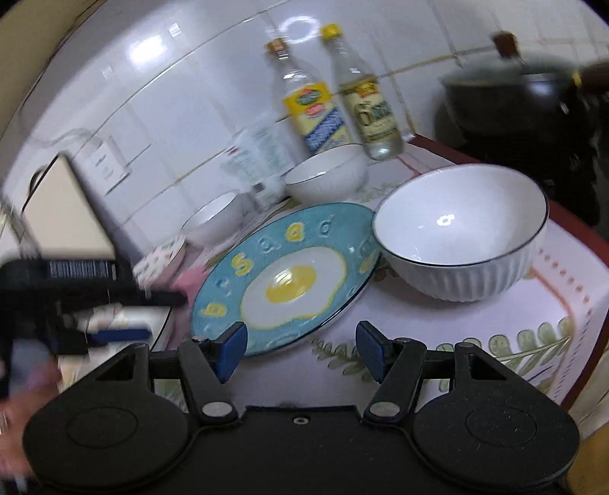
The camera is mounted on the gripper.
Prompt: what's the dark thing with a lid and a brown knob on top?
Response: it's a cooking pot.

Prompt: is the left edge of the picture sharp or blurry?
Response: pretty blurry

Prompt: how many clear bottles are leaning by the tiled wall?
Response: there are two bottles.

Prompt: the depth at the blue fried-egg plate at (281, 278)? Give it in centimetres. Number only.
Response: 28.8

